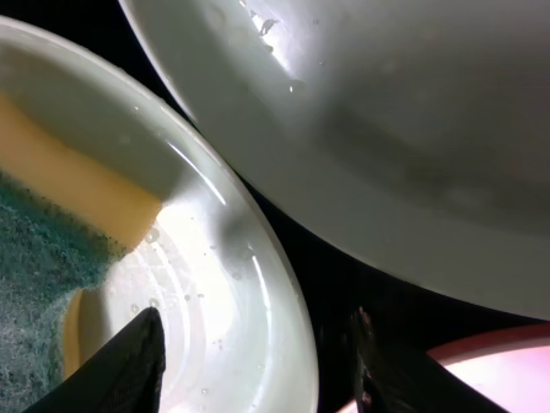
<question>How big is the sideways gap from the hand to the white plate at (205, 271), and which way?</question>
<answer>1 cm to the left</answer>
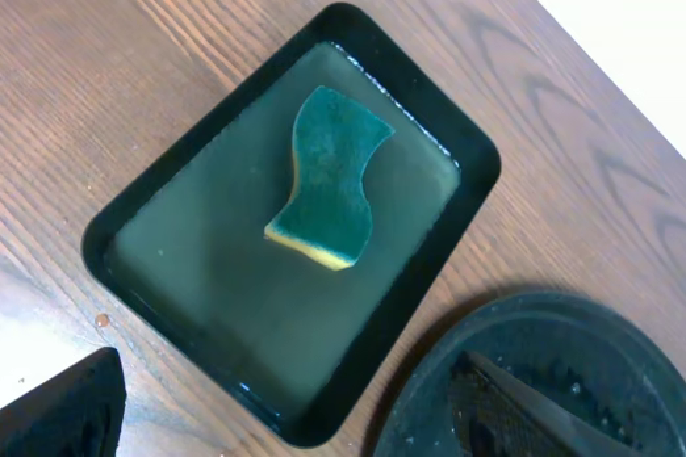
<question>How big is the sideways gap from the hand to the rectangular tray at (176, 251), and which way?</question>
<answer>7 cm to the left</answer>
